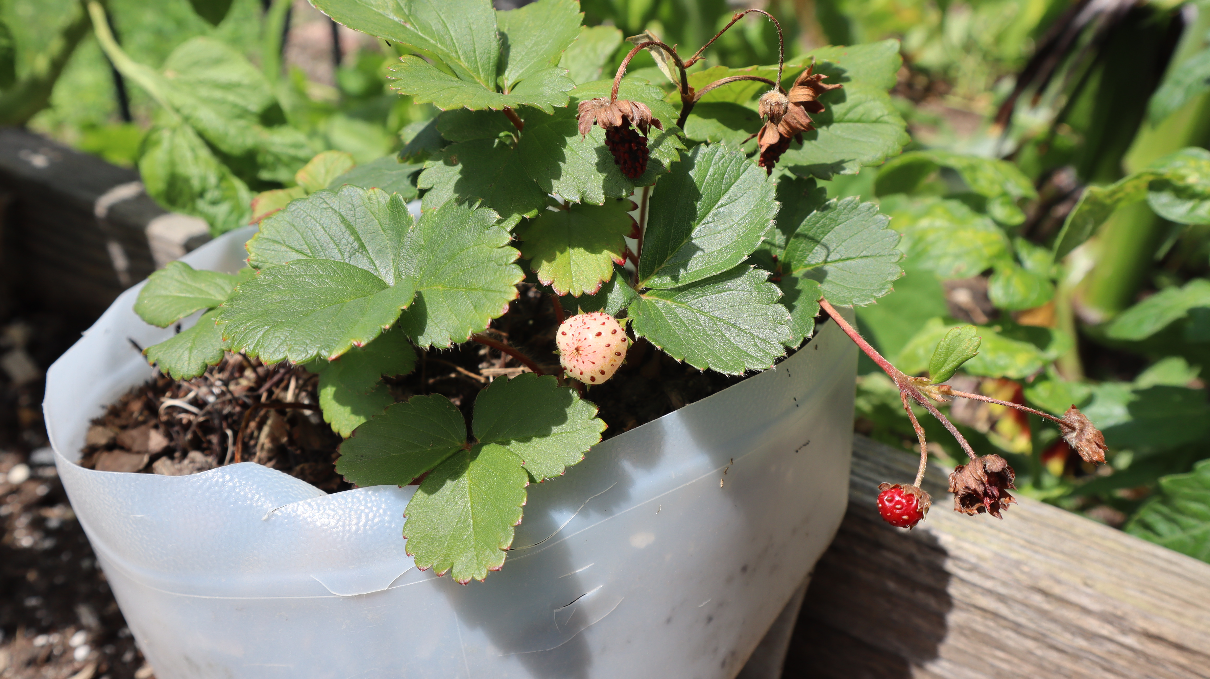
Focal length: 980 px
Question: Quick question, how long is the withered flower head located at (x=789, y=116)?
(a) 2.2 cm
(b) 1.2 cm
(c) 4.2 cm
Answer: (a)

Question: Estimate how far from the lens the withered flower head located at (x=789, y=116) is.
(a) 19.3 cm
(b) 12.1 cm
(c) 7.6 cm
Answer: (a)

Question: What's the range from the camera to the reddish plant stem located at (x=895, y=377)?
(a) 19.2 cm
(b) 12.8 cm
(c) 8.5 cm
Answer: (a)

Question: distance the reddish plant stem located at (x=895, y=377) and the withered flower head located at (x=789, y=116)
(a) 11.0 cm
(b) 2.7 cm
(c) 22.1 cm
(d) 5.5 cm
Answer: (d)

